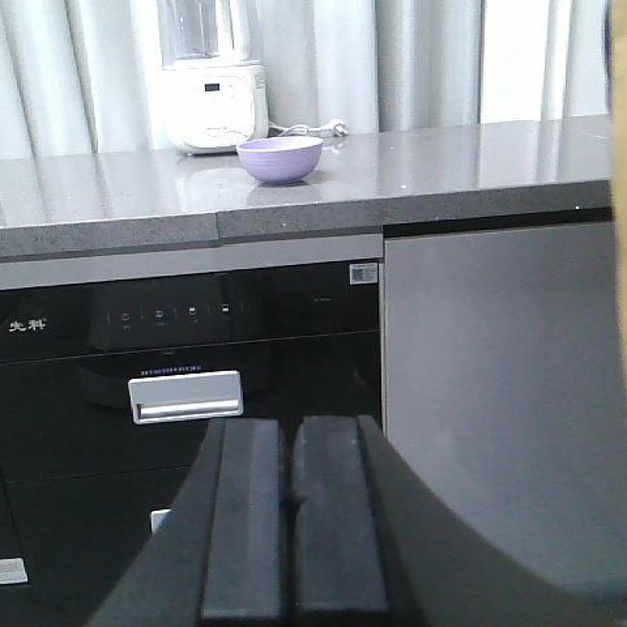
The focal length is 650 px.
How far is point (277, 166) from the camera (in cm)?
94.8
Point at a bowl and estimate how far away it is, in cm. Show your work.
Location: (273, 160)
Edge pixels: (241, 160), (318, 160)
Size in pixels = 318 − 241 = 77 px
Physical size ≈ 11.5 cm
Distance = focal length × physical size ÷ size in pixels = 650 × 11.5 ÷ 77 = 97.1 cm
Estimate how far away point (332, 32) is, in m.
1.403
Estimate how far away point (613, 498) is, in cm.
108.8
